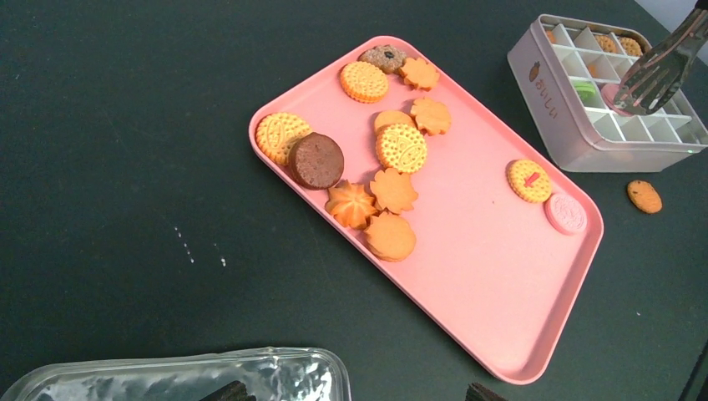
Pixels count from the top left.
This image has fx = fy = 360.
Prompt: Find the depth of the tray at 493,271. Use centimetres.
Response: 31.0 cm, roughly.

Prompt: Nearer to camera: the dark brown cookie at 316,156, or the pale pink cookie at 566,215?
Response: It looks like the dark brown cookie is nearer.

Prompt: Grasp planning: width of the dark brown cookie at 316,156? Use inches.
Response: Looks like 1.7 in.

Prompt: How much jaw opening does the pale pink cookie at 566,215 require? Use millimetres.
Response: Roughly 44 mm.

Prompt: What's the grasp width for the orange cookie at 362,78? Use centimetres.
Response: I'd put it at 4.6 cm.

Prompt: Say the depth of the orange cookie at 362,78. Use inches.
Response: Somewhere near 13.7 in.

